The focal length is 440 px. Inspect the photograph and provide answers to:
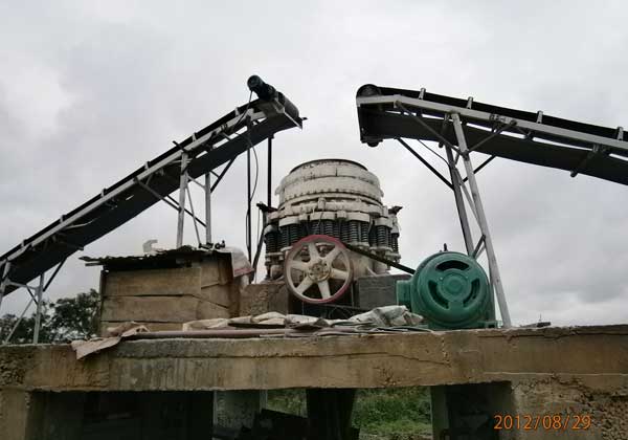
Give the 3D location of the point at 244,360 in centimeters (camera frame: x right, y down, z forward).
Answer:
(-59, 118, 371)

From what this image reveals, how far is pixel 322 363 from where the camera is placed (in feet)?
11.9

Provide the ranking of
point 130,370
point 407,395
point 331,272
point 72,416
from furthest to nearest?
point 407,395 > point 331,272 > point 72,416 > point 130,370

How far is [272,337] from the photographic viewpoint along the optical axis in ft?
12.4

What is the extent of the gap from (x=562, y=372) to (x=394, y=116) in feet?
20.2

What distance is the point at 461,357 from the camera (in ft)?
11.7

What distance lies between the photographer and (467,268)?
5.03 m

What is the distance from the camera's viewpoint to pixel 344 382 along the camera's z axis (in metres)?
3.56

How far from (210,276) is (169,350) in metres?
2.58

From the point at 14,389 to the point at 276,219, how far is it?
530cm

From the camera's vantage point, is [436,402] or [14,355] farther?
[436,402]

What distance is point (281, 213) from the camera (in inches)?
341

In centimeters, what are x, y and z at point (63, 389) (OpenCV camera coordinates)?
(-227, 153, 398)

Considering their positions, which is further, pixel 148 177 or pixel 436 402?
pixel 148 177

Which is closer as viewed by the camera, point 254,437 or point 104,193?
point 254,437

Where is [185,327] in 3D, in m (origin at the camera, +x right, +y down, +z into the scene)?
(-1.31, 1.10, 4.50)

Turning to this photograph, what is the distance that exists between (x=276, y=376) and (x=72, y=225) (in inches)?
368

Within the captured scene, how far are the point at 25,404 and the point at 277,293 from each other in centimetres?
398

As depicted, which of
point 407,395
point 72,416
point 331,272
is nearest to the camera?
point 72,416

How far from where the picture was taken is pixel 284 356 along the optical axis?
367 centimetres

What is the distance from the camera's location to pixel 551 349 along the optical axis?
346cm

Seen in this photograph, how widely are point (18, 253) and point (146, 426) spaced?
25.1 feet

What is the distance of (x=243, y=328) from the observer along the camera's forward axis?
427 centimetres
